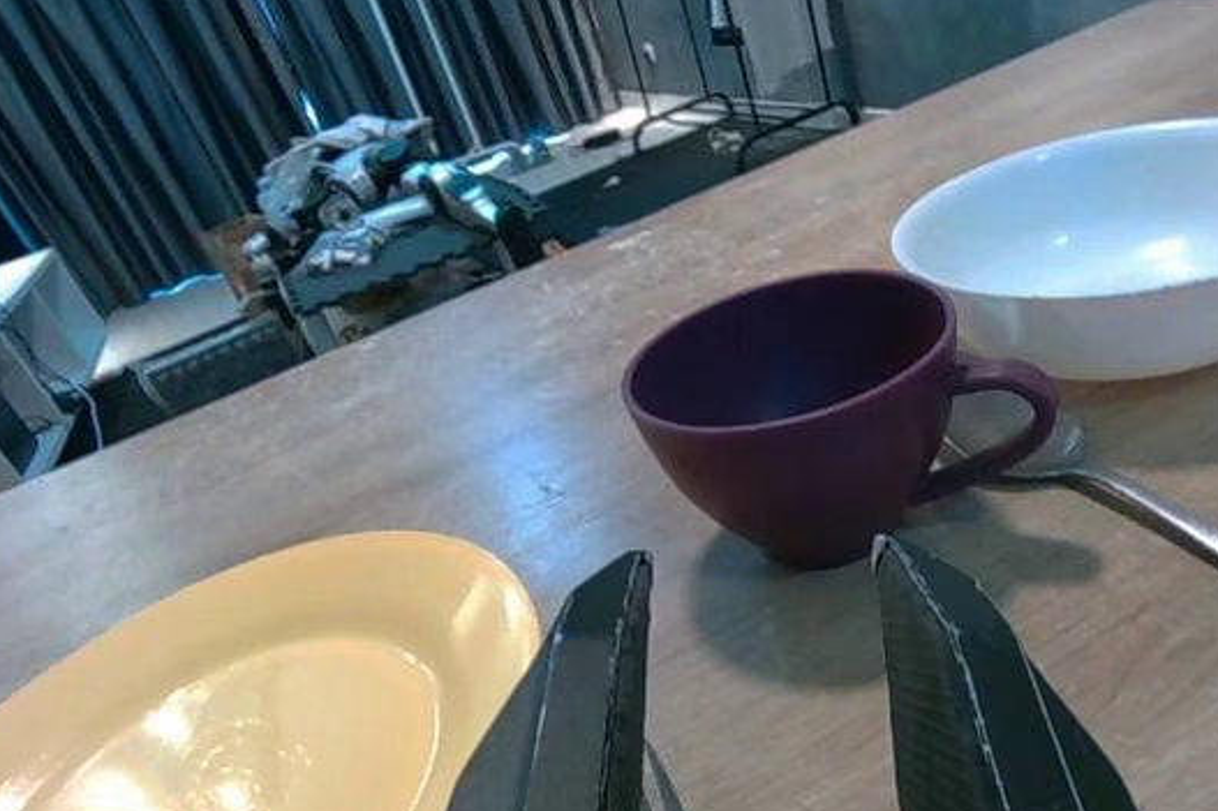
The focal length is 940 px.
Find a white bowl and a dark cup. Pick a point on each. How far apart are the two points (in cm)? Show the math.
White bowl: at (1147, 248), depth ≈ 37.2 cm
Dark cup: at (849, 361), depth ≈ 30.1 cm
Gap across the image ≈ 14.1 cm
Depth gap = 37.2 - 30.1 = 7.1 cm
Distance = √(gap across the image² + depth gap²) = √(14.1² + 7.1²) = 15.8 cm
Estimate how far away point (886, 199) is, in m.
0.55
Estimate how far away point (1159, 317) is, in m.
0.28
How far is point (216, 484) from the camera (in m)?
0.48
